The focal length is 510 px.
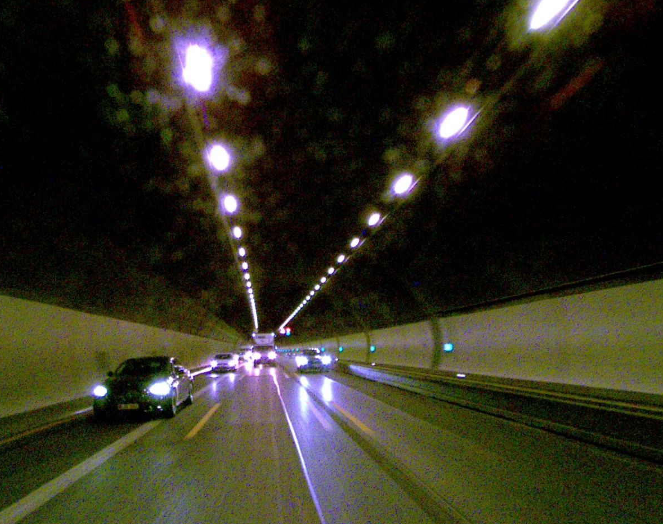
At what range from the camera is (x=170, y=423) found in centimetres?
1113

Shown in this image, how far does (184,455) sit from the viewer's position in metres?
7.59

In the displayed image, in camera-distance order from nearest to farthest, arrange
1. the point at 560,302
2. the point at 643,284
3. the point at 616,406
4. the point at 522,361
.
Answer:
the point at 616,406
the point at 643,284
the point at 560,302
the point at 522,361

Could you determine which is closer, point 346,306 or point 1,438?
point 1,438

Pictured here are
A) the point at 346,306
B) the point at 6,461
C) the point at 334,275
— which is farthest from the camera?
the point at 346,306

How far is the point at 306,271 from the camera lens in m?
43.2

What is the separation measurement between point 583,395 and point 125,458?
12601 mm

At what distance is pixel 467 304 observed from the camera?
25.9 m

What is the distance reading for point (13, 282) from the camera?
11822mm

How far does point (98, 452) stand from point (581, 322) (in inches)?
607

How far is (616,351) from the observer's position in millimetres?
15875

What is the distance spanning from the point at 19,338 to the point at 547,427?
491 inches

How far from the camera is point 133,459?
7.22 m

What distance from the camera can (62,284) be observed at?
47.8 feet

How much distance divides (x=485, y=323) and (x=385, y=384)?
656cm

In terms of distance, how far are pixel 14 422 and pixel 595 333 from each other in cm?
1680

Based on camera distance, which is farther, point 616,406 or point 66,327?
point 66,327

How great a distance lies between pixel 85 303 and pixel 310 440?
11542mm

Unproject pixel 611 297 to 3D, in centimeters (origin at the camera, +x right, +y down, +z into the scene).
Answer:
(796, 114, 1601)

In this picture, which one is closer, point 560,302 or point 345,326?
point 560,302

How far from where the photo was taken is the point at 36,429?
389 inches

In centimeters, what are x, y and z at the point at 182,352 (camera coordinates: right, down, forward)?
(-1171, 686, 3779)

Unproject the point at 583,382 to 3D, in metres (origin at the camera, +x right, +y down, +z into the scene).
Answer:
(7.88, 3.89, 17.01)
